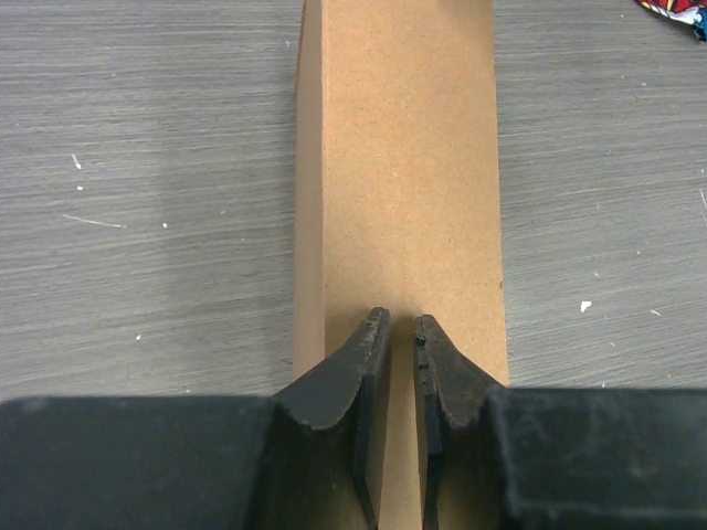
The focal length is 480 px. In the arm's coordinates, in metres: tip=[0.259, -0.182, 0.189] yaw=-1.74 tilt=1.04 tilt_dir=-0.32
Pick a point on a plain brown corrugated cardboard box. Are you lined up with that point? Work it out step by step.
Plain brown corrugated cardboard box: pixel (399, 231)
Going straight down, the gripper lands at: (339, 333)
Gap right in the picture ~ 0.001 m
Gap up in the picture ~ 0.031 m
Picture right, in the arm's axes = (cos(yaw), sin(yaw)) = (cos(-1.74), sin(-1.74)) = (-0.168, -0.986)
Picture up, in the arm's axes = (-sin(yaw), cos(yaw)) = (0.986, -0.168)
Move = gap right * picture right + gap up * picture up = 0.001 * (-0.168, -0.986) + 0.031 * (0.986, -0.168) = (0.030, -0.006) m
New position = tip + move = (0.259, -0.182) + (0.030, -0.006) = (0.289, -0.188) m
Length of the move = sqrt(0.030**2 + (-0.006)**2) = 0.031 m
Lined up (within 0.02 m)? 0.031 >= 0.02, so no
